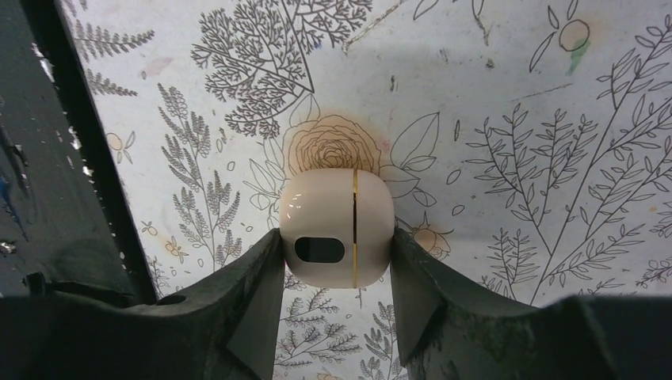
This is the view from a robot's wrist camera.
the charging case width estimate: 4.3cm
